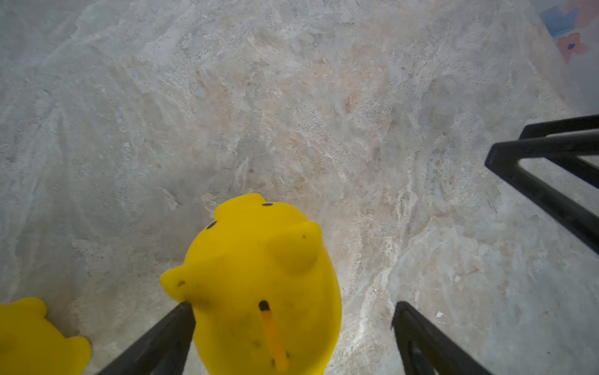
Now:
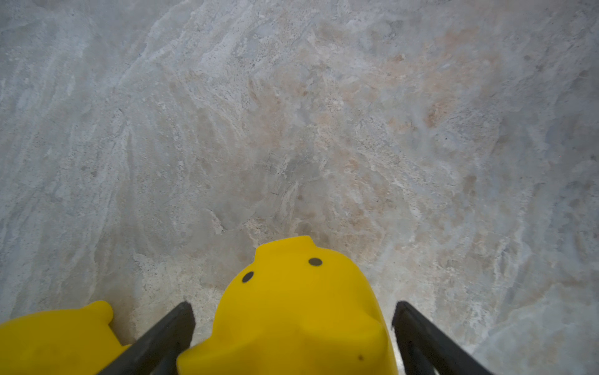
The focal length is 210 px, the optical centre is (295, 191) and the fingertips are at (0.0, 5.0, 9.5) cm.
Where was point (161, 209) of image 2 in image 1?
[105, 191]
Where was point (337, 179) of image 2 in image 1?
[281, 154]
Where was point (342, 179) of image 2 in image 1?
[285, 154]
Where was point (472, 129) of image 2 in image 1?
[375, 115]
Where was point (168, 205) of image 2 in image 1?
[114, 186]
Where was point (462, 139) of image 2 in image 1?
[369, 122]
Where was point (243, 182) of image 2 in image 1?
[195, 160]
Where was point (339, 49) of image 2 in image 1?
[275, 51]
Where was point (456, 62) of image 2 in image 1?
[361, 67]
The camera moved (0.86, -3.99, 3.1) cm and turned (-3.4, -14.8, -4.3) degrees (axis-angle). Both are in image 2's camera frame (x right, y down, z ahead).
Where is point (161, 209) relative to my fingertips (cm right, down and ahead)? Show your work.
In image 1: (105, 191)
Lens distortion: small
With the camera's turn undone = (105, 191) rotated by (3.4, 14.8, 4.3) degrees = (187, 169)
Disparity in y = 169 - 209 = -40 px
Pixels from centre = 169 - 191 = -22 px
Depth = (focal length * move down - pixels from centre * move ahead) / disparity = (210 * (-3.99) - (-22) * 3.1) / (-40) = (-837.9 - (-68.2)) / (-40) = -769.7 / (-40) = 19.2 cm
Right of the camera = (x - centre x) * depth / focal length = (161 - 295) * 19.2 / 210 = -12.3 cm
Down from the camera = (y - centre y) * depth / focal length = (209 - 191) * 19.2 / 210 = 1.6 cm
From the fingertips = (right, down, depth) - fingertips = (-12.3, 1.6, 19.2) - (0.0, 5.0, 9.5) = (-12.3, -3.4, 9.7) cm
Between the fingers? no
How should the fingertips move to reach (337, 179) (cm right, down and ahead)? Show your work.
In image 1: (281, 154)
Lens distortion: small, but non-square pixels can throw off triangulation
Depth ~ 19.0 cm
Right of the camera = (x - centre x) * depth / focal length = (337 - 295) * 19.0 / 210 = 3.8 cm
Down from the camera = (y - centre y) * depth / focal length = (179 - 191) * 19.0 / 210 = -1.1 cm
From the fingertips = (right, down, depth) - fingertips = (3.8, -1.1, 19.0) - (0.0, 5.0, 9.5) = (3.8, -6.1, 9.5) cm
Between the fingers? no
